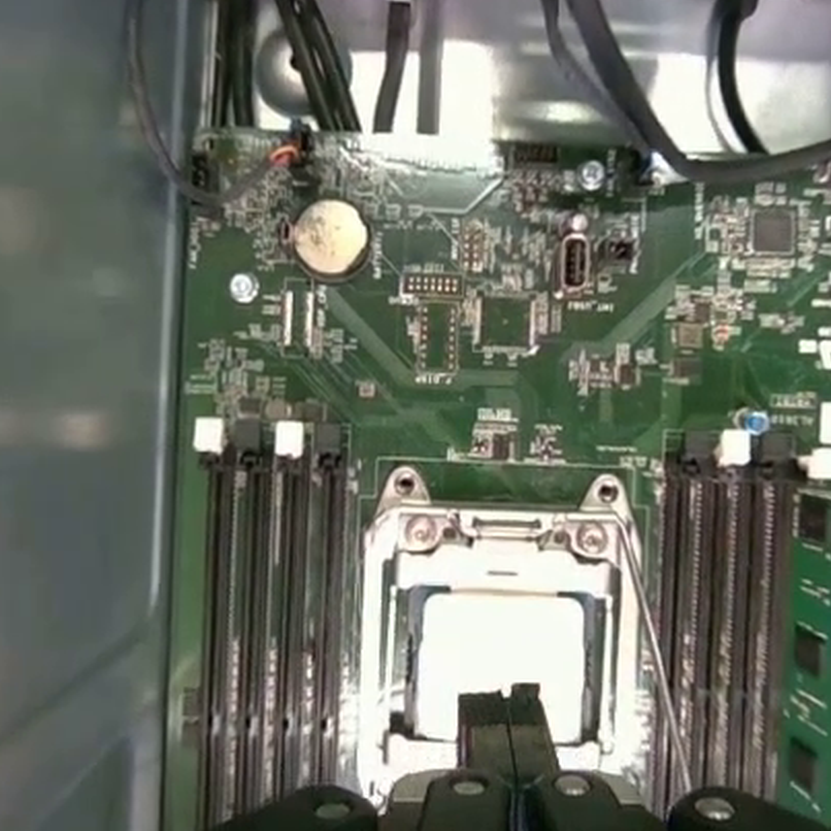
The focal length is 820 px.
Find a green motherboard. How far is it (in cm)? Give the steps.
Location: (782, 359)
Endpoints: (640, 786), (658, 184)
Span in the image = √((658 − 640)² + (786 − 184)²) = 602 px
True span ≈ 16.7 cm
Depth = focal length × true span ÷ span in the image = 820 × 16.7 ÷ 602 = 22.7 cm
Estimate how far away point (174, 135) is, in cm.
21.6
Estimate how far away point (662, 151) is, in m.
0.200
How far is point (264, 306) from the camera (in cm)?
22.5
